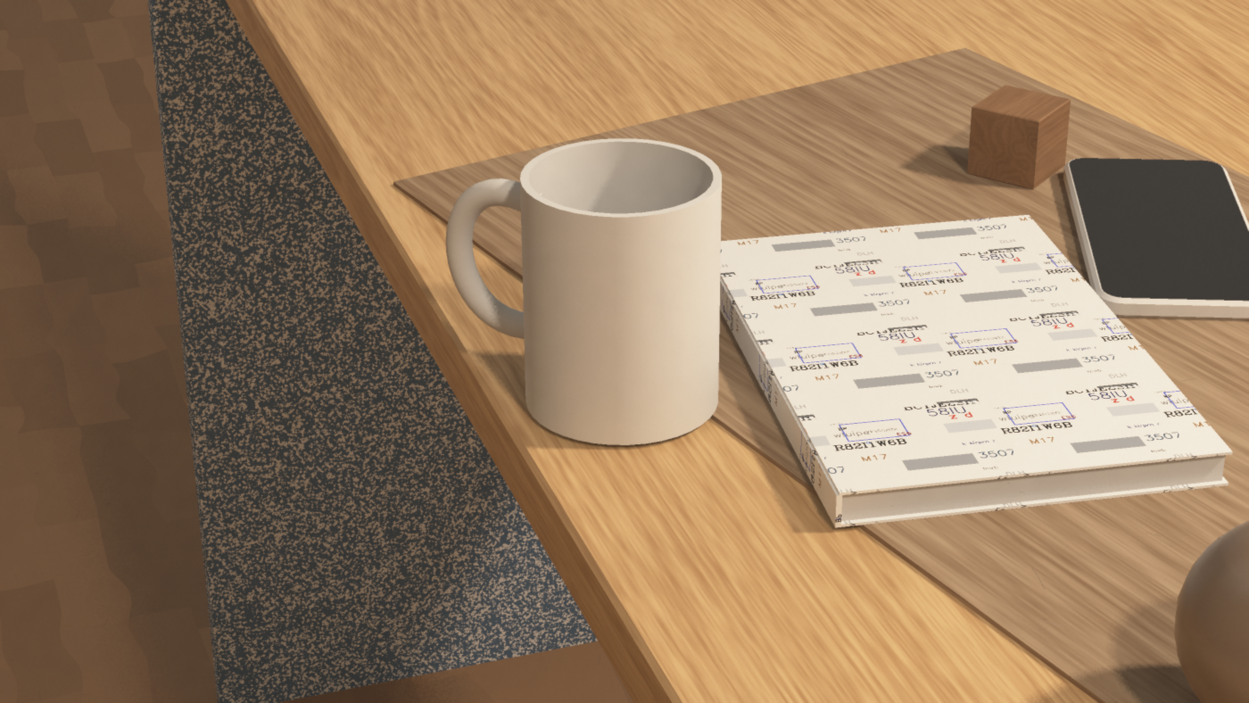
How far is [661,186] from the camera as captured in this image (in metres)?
0.87

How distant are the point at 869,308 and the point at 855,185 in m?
0.15

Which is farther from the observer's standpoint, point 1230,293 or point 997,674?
point 1230,293

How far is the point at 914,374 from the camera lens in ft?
2.85

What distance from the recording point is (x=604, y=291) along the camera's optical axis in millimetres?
822

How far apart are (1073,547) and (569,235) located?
0.20 meters

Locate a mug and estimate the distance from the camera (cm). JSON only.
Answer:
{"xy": [608, 286], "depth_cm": 82.1}

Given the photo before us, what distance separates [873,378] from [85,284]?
6.168 feet

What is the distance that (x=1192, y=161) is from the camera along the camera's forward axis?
3.471 ft

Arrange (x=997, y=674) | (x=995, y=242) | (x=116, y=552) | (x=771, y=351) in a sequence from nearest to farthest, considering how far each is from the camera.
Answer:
(x=997, y=674) → (x=771, y=351) → (x=995, y=242) → (x=116, y=552)

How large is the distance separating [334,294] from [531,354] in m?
0.94

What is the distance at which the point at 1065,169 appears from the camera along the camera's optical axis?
1054 millimetres

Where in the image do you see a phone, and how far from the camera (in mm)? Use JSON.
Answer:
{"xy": [1162, 236], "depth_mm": 987}

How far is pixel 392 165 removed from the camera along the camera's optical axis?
1085mm

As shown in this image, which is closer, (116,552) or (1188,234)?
(1188,234)

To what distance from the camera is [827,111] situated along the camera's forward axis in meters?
1.14

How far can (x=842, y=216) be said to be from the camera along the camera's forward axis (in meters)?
1.03

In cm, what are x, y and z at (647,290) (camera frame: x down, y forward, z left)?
(-2.1, 82.2, -0.8)

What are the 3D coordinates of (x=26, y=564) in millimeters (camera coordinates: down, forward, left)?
(188, 2103, 527)
